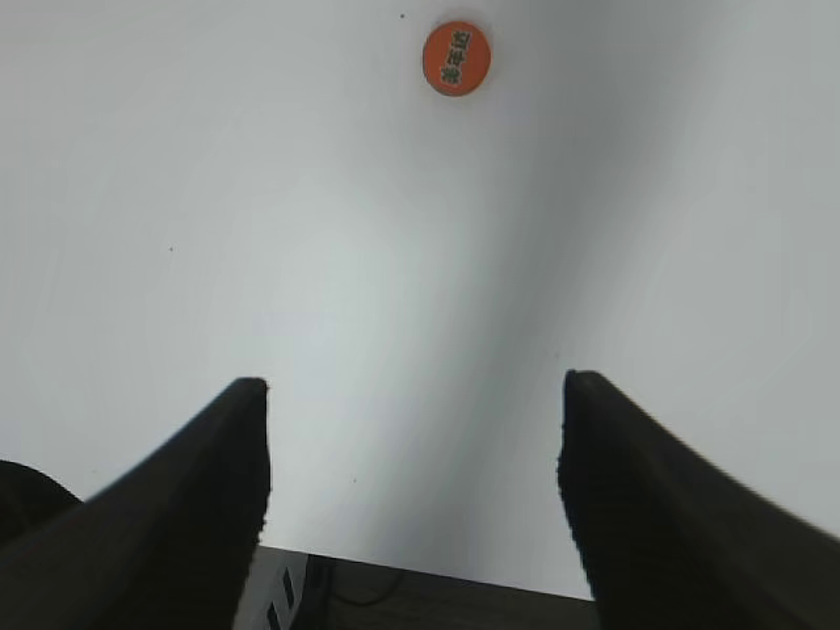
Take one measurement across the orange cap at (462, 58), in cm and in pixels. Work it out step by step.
Real size: about 2.7 cm
Edge pixels: (423, 58), (490, 58)
Apparent size = 490 - 423 = 67 px
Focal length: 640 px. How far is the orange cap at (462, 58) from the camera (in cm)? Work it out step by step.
Depth = focal length * real size / apparent size = 640 * 2.7 / 67 = 25.8 cm
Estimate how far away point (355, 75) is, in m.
0.28
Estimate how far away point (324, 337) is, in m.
0.31
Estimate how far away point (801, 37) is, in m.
0.27
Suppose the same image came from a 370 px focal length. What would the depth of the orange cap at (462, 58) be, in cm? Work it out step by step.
Depth = focal length * real size / apparent size = 370 * 2.7 / 67 = 14.9 cm
